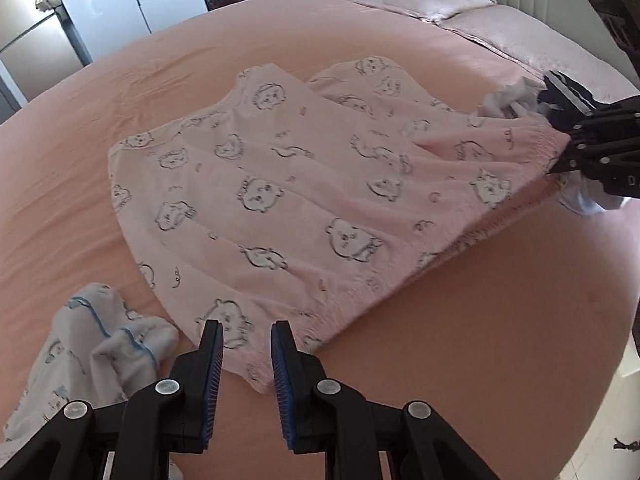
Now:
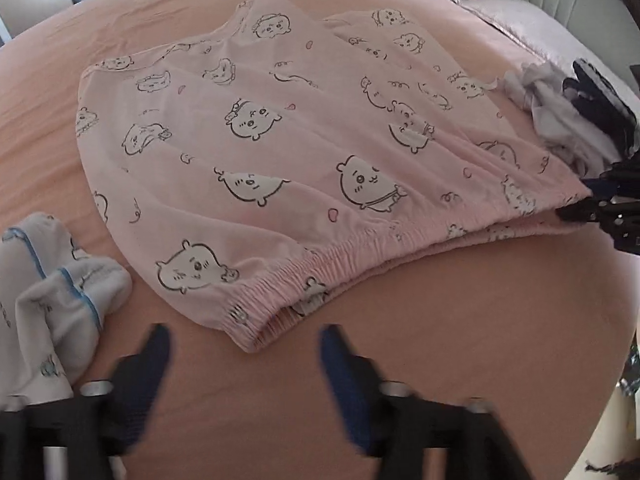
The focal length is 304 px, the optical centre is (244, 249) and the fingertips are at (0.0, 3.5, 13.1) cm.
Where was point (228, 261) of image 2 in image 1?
[250, 317]
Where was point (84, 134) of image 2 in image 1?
[122, 210]
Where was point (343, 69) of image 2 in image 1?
[332, 132]
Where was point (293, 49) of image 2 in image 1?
[290, 118]
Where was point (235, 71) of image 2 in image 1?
[243, 146]
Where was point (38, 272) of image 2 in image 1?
[101, 331]
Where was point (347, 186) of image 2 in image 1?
[335, 244]
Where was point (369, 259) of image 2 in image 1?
[351, 312]
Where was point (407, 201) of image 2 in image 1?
[382, 249]
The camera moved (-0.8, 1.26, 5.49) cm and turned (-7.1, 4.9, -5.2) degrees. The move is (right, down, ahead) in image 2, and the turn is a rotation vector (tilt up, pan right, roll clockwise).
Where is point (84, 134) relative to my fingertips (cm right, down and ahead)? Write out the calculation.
Same point in image 1: (122, 210)
Lens distortion: too large to triangulate
Depth by eye: about 23.5 cm
Right of the camera: about -14.5 cm
Down from the camera: about -10.5 cm
From the fingertips = (right, down, depth) - fingertips = (-14.5, -10.5, 23.5) - (0.0, 3.5, 13.1) = (-14.5, -14.0, 10.4) cm
Would the fingertips close on that exact spot? no
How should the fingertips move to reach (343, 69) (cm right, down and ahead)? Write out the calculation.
Same point in image 1: (332, 132)
Lens distortion: too large to triangulate
Depth by eye: about 22.7 cm
Right of the camera: about 8.9 cm
Down from the camera: about -16.1 cm
From the fingertips = (right, down, depth) - fingertips = (8.9, -16.1, 22.7) - (0.0, 3.5, 13.1) = (8.9, -19.6, 9.6) cm
Would the fingertips close on that exact spot? no
